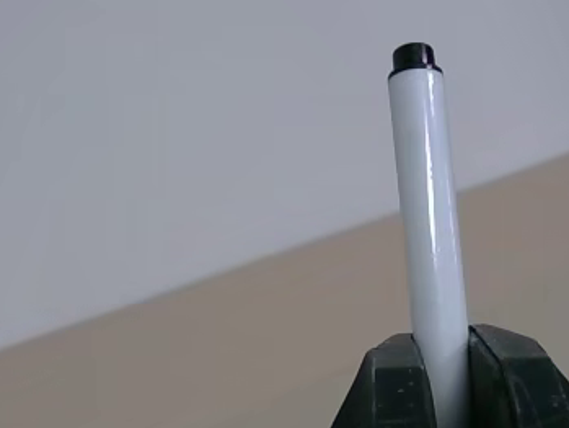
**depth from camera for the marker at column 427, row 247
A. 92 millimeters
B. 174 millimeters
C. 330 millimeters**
A

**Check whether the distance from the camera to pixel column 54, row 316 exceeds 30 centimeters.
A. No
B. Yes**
B

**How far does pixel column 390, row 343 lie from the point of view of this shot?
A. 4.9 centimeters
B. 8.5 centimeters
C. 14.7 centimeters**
B

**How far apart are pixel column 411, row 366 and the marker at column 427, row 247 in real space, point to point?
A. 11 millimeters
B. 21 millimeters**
B

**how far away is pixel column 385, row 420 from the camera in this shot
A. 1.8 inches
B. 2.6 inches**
B

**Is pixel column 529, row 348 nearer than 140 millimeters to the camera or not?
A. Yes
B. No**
A

